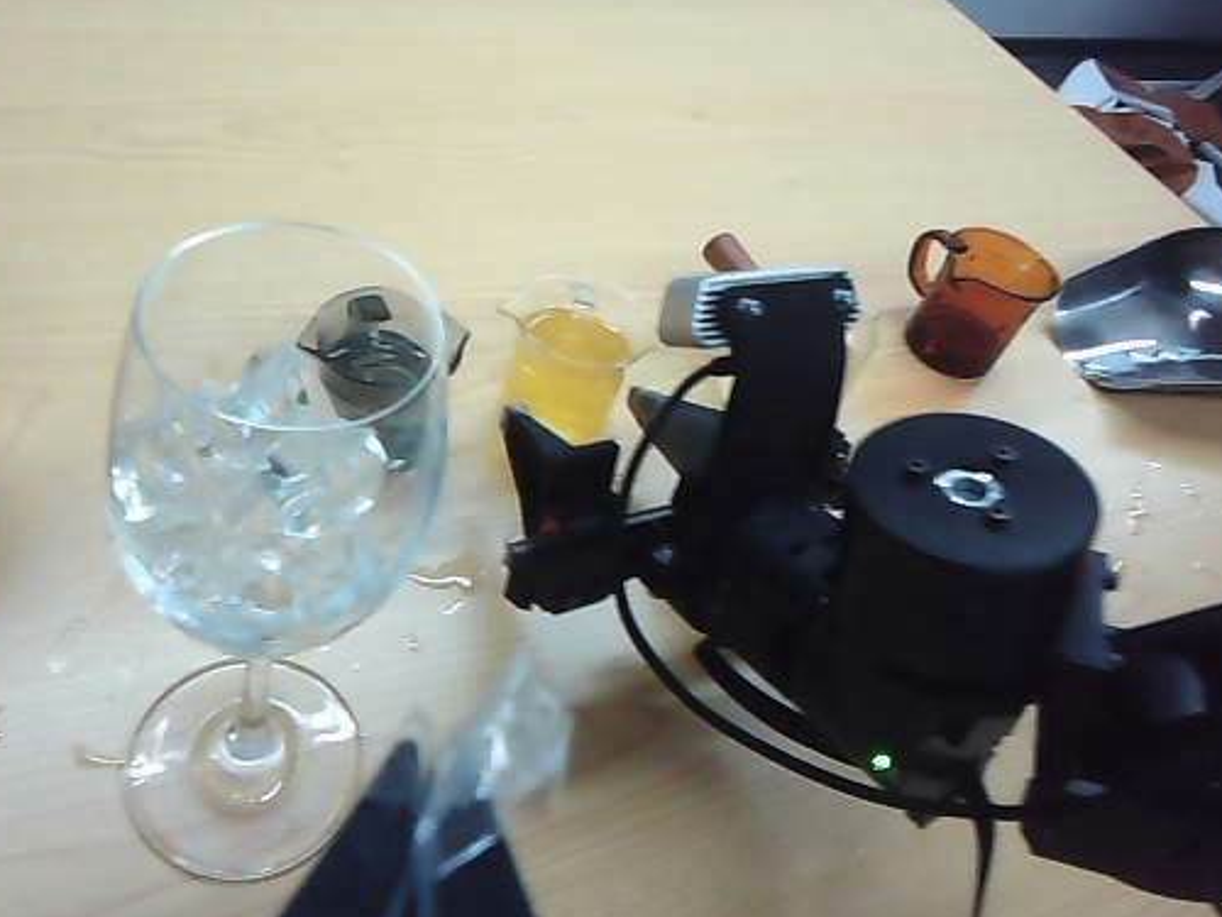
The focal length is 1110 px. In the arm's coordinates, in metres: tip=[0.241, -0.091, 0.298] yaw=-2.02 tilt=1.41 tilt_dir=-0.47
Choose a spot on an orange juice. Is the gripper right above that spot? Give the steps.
Orange juice: pixel (573, 353)
Where the gripper would land: below the image
Offset right in the image ≈ 0.055 m
Offset up in the image ≈ 0.330 m
Image right, in the arm's axes = (cos(yaw), sin(yaw)) = (cos(-2.02), sin(-2.02)) = (-0.434, -0.901)
Image up, in the arm's axes = (-sin(yaw), cos(yaw)) = (0.901, -0.434)
Move = offset right · image right + offset up · image up = 0.055 · (-0.434, -0.901) + 0.330 · (0.901, -0.434) = (0.273, -0.193) m
New position = tip + move = (0.241, -0.091) + (0.273, -0.193) = (0.514, -0.284) m
Distance to move = √(0.273² + (-0.193)²) = 0.334 m
Lined up (within 0.02 m)? 0.334 ≥ 0.02, so no
